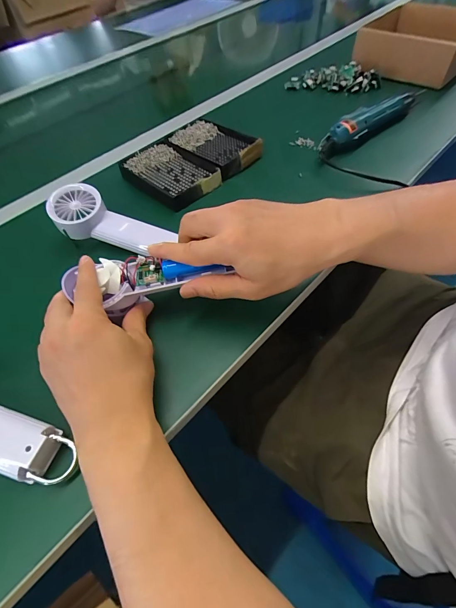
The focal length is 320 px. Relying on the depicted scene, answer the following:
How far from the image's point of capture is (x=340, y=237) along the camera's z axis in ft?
0.856

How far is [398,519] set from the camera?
1.096 ft

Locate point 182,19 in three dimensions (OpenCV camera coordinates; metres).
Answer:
(-0.152, -0.961, 1.064)

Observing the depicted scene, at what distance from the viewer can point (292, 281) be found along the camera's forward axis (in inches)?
10.63

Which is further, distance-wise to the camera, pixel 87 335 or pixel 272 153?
pixel 272 153

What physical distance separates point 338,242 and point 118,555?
0.267 metres

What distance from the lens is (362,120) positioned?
491 mm

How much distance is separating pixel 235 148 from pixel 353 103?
0.293m

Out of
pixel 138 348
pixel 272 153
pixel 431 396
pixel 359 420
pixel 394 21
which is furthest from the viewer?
pixel 394 21

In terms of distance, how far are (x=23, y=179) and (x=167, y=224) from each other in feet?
2.514

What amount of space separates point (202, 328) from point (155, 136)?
42.8cm

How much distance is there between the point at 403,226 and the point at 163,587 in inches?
12.25

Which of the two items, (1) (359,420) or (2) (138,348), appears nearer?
(2) (138,348)

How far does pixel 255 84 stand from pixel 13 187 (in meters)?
0.751

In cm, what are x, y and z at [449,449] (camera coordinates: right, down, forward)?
(18.7, 12.3, 26.5)

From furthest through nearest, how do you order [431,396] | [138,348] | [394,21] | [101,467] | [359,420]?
[394,21]
[359,420]
[431,396]
[138,348]
[101,467]

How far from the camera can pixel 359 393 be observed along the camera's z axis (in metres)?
0.409

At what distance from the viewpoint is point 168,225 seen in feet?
1.473

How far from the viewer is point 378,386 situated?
0.408 m

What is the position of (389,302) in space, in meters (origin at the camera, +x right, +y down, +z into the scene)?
(0.250, -0.002, 0.487)

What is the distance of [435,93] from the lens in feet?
1.926

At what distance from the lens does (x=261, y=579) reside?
0.209 m

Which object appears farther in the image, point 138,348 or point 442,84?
point 442,84
